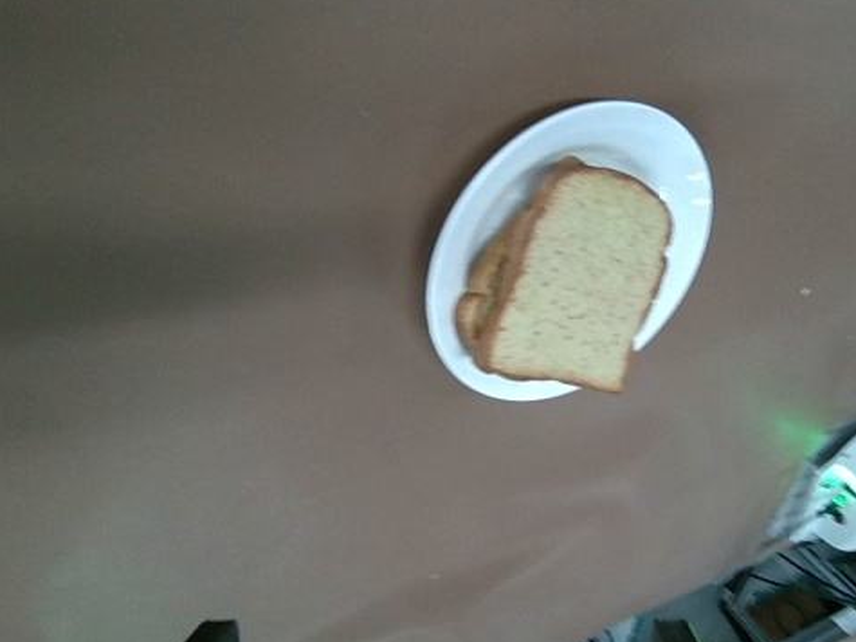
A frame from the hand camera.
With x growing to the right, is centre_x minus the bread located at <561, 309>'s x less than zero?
Yes.

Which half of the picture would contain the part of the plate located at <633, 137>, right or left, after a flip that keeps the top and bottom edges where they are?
Left.

